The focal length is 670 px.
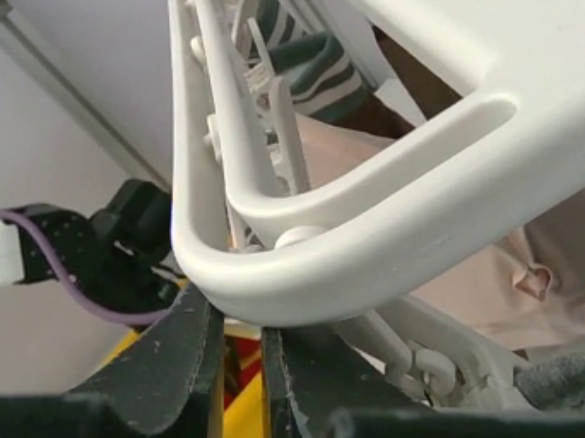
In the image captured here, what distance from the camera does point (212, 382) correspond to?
0.084 meters

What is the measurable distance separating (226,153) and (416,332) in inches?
2.05

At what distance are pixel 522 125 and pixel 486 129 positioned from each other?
1.0 centimetres

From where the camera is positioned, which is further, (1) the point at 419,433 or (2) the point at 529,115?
(2) the point at 529,115

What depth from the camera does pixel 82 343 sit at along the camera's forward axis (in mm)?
902

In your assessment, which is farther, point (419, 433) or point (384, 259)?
point (384, 259)

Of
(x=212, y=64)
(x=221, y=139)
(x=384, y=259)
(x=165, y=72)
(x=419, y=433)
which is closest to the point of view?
(x=419, y=433)

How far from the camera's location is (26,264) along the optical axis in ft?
1.777

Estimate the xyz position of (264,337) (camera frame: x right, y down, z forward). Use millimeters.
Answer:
(-4, 18, 101)

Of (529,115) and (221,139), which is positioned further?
(221,139)

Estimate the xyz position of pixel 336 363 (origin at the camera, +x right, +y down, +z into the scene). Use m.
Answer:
(0.006, 0.019, 0.090)

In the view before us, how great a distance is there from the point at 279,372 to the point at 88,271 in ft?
1.670

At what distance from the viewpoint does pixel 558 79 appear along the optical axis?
104 mm

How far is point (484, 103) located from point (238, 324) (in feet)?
0.175

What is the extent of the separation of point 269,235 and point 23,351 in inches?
33.11

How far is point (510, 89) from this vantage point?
0.107 metres

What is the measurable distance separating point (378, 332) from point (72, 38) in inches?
30.79

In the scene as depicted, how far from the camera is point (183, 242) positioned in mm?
120

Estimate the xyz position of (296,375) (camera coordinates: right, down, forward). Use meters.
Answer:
(0.000, 0.019, 0.085)

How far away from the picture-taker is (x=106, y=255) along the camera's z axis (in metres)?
0.579

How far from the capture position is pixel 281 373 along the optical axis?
8.6 cm

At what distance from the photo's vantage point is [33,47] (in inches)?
29.34

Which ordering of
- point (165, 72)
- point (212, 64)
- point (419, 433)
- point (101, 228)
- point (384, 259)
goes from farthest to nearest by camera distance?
point (165, 72) > point (101, 228) > point (212, 64) > point (384, 259) > point (419, 433)
